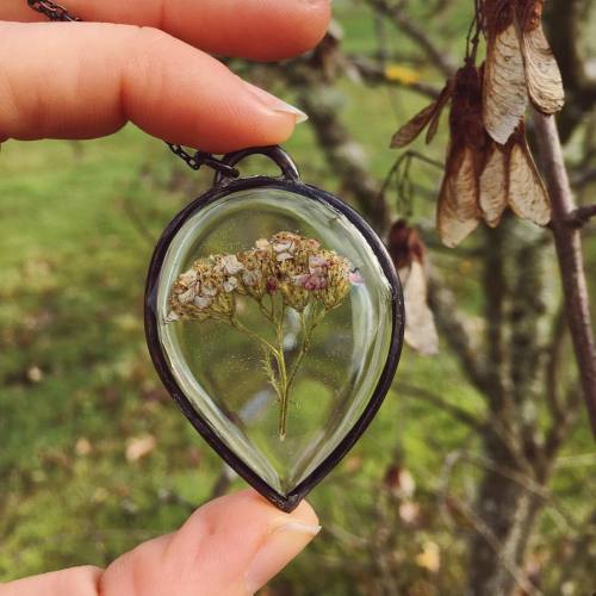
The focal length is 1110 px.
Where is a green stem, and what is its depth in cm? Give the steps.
Pixel: (281, 374)
Edges: (281, 305), (283, 439)
Span in the image = √((283 − 281)² + (439 − 305)²) = 134 px
Physical span ≈ 2.0 cm
Depth = focal length × physical span ÷ span in the image = 1110 × 2.0 ÷ 134 = 16.6 cm
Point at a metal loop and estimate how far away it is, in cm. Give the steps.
Pixel: (267, 153)
Edges: (219, 162), (292, 161)
Span in the image = √((292 − 219)² + (162 − 161)²) = 73 px
Physical span ≈ 1.1 cm
Depth = focal length × physical span ÷ span in the image = 1110 × 1.1 ÷ 73 = 16.7 cm
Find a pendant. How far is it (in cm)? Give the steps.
Pixel: (274, 326)
Edges: (249, 150), (296, 504)
Span in the image = √((296 − 249)² + (504 − 150)²) = 357 px
Physical span ≈ 5.3 cm
Depth = focal length × physical span ÷ span in the image = 1110 × 5.3 ÷ 357 = 16.5 cm
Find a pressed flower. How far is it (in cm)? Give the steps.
Pixel: (273, 281)
Edges: (171, 300), (359, 281)
Span in the image = √((359 − 171)² + (300 − 281)²) = 189 px
Physical span ≈ 2.8 cm
Depth = focal length × physical span ÷ span in the image = 1110 × 2.8 ÷ 189 = 16.4 cm
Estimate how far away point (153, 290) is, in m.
0.17
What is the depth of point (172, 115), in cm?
17.1
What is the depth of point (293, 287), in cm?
16.2
